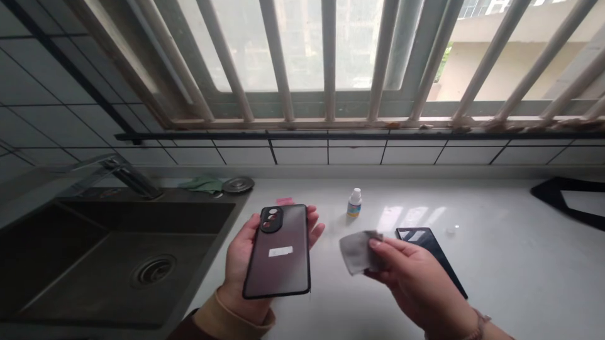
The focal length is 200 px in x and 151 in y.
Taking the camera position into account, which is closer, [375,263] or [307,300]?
[375,263]

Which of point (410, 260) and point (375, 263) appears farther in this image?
point (375, 263)

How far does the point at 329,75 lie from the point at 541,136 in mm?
539

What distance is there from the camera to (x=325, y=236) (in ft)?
1.461

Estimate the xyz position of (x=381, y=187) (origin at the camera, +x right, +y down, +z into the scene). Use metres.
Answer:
(0.219, 0.063, 0.535)

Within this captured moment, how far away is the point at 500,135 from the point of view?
441 mm

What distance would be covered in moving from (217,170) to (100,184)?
0.399m

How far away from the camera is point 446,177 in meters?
0.531

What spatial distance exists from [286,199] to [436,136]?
0.433 metres

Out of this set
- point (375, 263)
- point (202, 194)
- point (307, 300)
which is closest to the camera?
point (375, 263)

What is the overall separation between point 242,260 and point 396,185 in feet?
1.445

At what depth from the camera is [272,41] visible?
38.9cm

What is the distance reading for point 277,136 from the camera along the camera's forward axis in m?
0.520

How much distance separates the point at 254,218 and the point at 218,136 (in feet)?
1.160

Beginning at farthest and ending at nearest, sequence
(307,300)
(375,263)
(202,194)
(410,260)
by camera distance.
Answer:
(202,194)
(307,300)
(375,263)
(410,260)

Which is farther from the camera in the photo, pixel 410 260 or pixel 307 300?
pixel 307 300

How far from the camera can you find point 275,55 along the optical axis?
0.405m

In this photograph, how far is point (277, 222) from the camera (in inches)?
12.10

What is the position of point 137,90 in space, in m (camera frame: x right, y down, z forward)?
(-0.349, -0.227, 0.479)

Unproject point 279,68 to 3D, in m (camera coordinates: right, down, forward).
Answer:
(-0.044, -0.271, 0.419)

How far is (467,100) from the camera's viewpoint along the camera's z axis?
411 millimetres

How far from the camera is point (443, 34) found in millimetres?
334

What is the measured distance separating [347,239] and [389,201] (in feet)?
0.865
